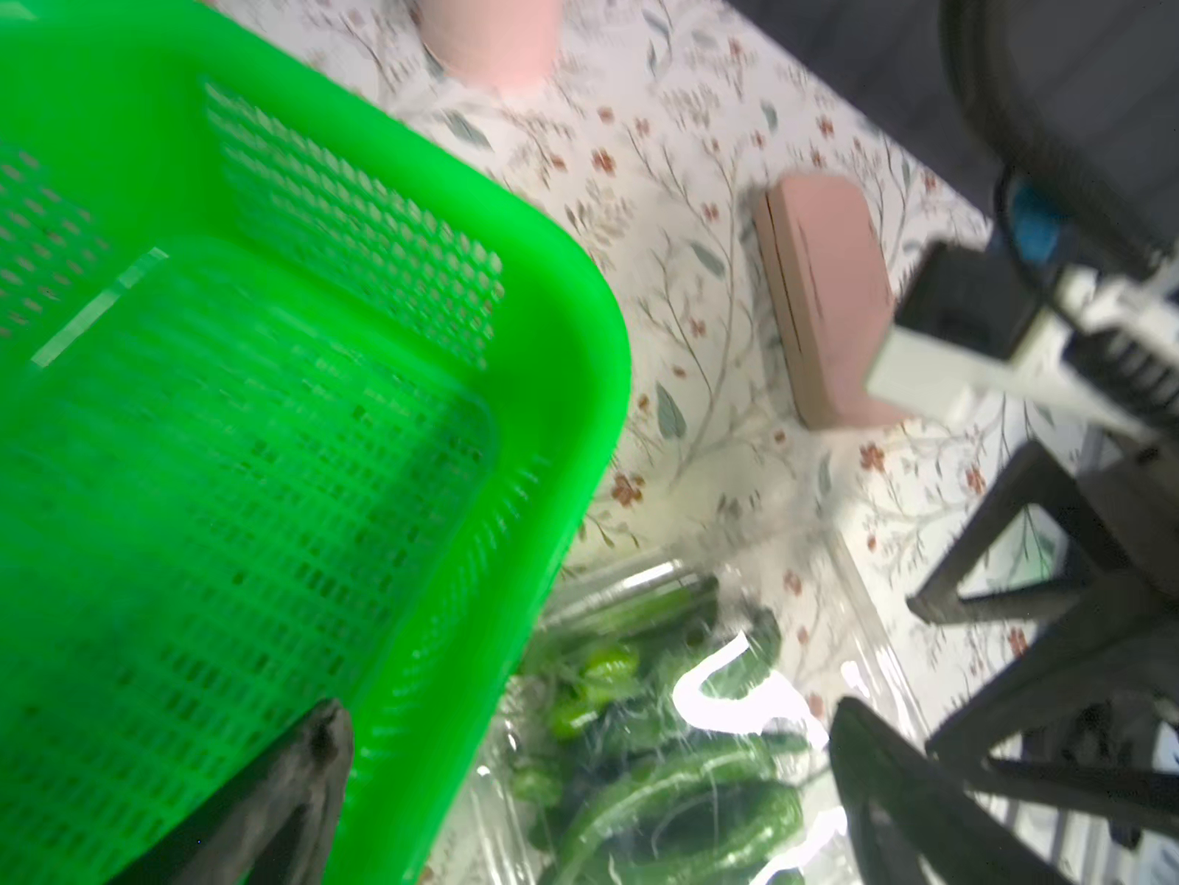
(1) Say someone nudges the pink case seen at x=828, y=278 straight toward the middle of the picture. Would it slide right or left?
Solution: Left
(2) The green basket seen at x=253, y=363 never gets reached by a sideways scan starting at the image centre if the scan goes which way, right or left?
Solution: Right
